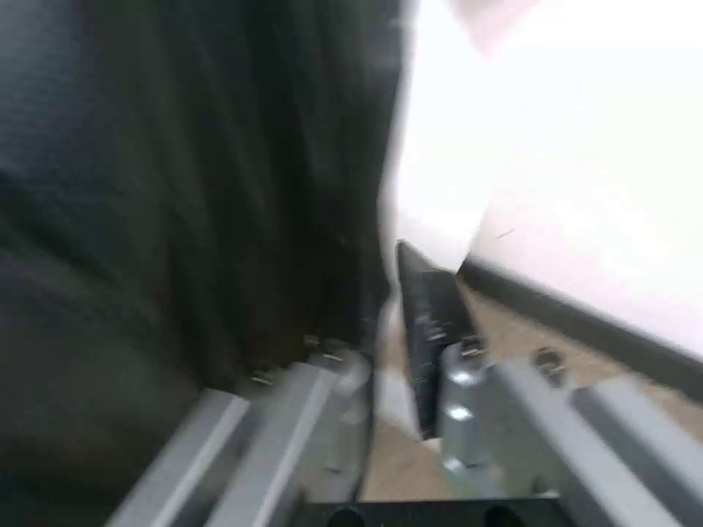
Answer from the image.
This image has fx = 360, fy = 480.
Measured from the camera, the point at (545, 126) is 381 mm away.
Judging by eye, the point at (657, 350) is 436 mm from the camera.
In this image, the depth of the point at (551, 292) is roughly 497 mm.
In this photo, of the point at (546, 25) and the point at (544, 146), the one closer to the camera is the point at (546, 25).
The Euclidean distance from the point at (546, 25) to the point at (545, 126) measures 81 mm.
